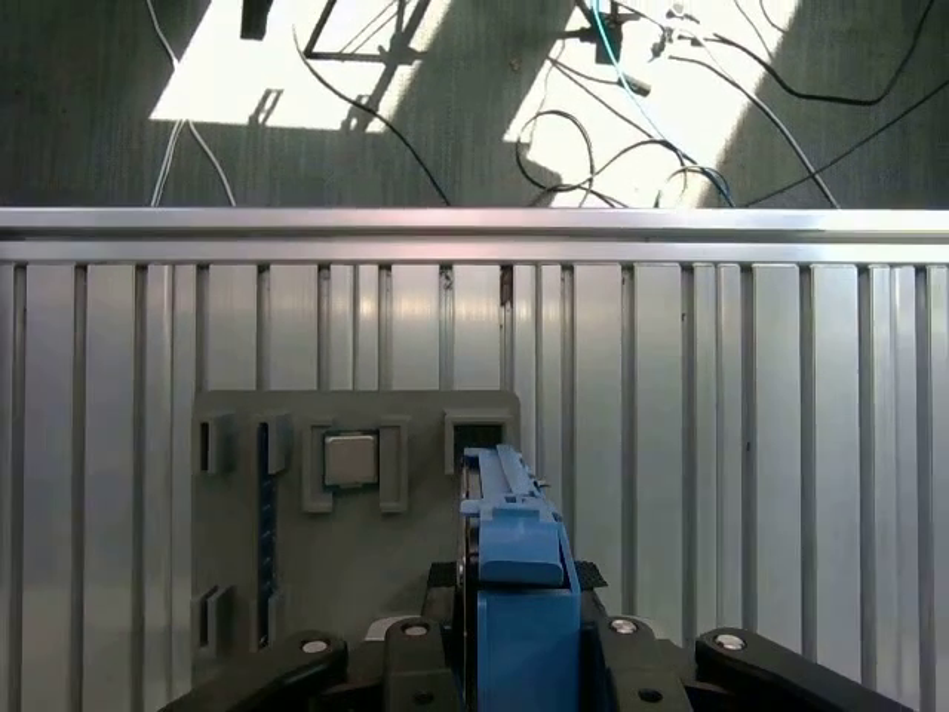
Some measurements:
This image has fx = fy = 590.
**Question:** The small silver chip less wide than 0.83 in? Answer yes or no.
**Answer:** No

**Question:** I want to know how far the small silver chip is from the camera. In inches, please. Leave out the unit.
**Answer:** 14.3

